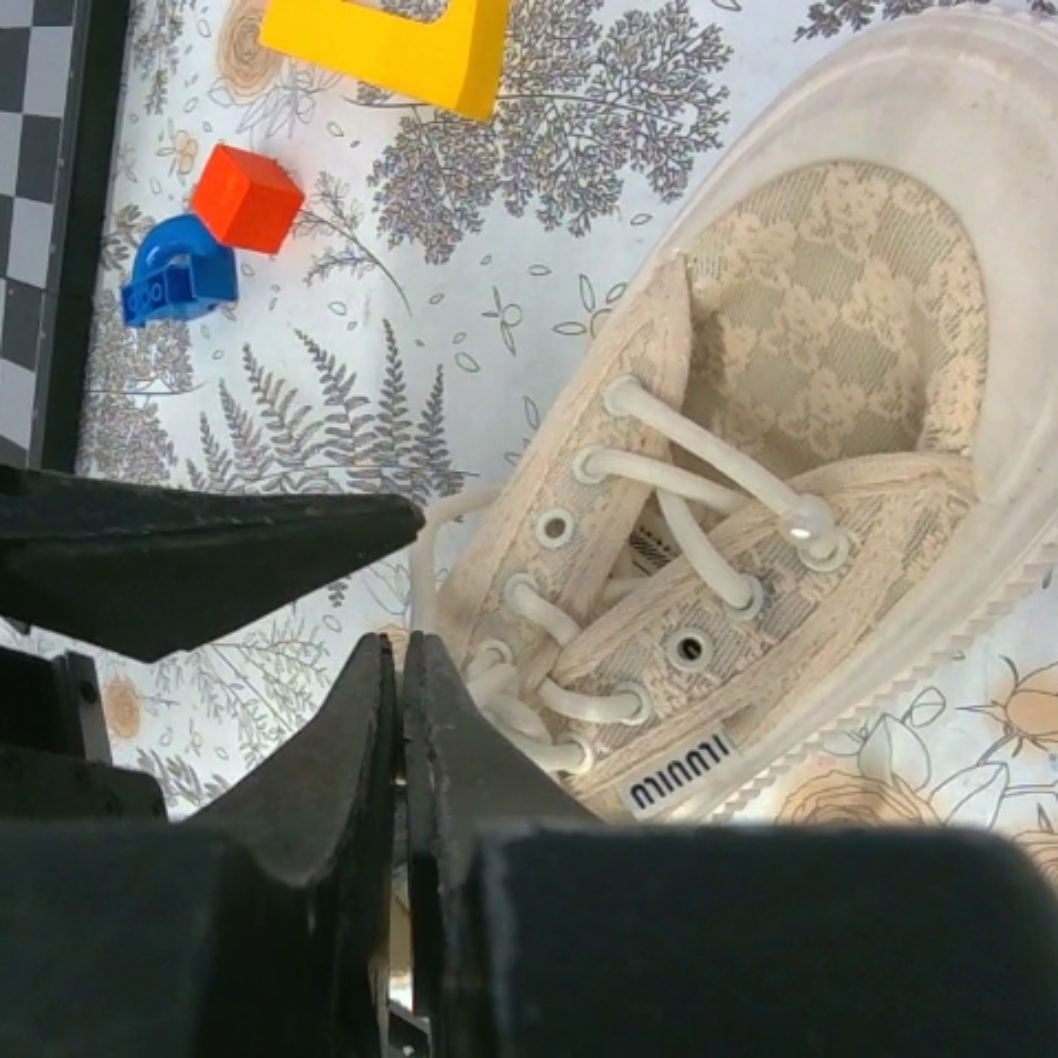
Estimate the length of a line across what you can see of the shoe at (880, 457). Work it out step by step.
True span ≈ 9.8 cm
Edge pixels: (646, 264), (1032, 583)
Span in the image = √((1032 - 646)² + (583 - 264)²) = 501 px
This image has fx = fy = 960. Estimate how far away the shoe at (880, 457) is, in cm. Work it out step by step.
Depth = focal length × true span / span in the image = 960 × 9.8 / 501 = 18.8 cm
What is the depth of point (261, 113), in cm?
34.5
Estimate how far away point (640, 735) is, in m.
0.191
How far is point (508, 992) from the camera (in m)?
0.031
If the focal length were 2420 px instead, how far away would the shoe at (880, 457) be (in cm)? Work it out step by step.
Depth = focal length × true span / span in the image = 2420 × 9.8 / 501 = 47.3 cm
